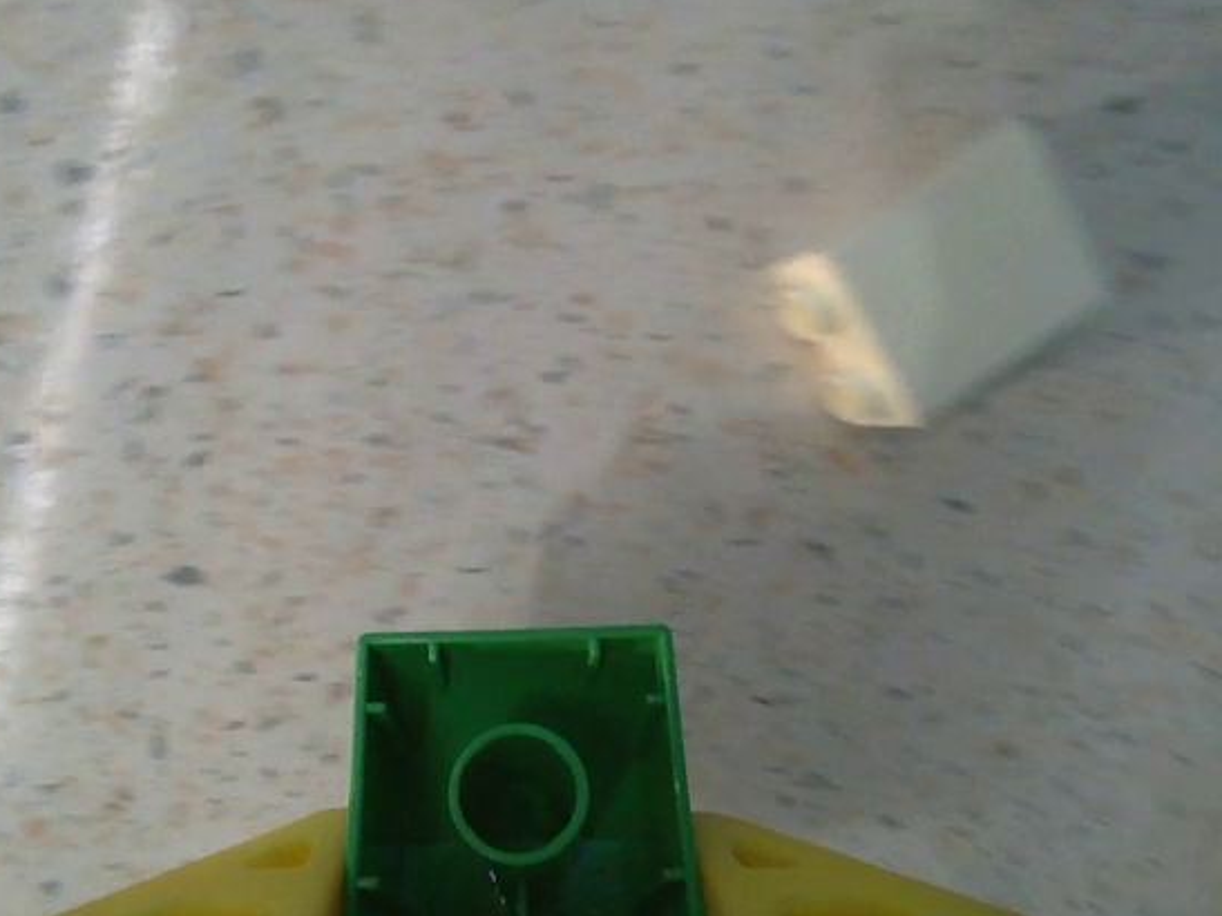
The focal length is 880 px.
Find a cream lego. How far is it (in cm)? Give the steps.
Location: (946, 280)
Edge pixels: (890, 204), (998, 377)
Span in the image = sqrt((998 - 890)^2 + (377 - 204)^2) = 204 px
Physical span ≈ 3.2 cm
Distance = focal length * physical span / span in the image = 880 * 3.2 / 204 = 13.8 cm
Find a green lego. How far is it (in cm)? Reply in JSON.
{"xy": [512, 827], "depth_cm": 9.7}
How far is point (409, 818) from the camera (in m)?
0.095
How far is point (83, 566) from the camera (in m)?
0.137
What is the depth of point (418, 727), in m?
0.099
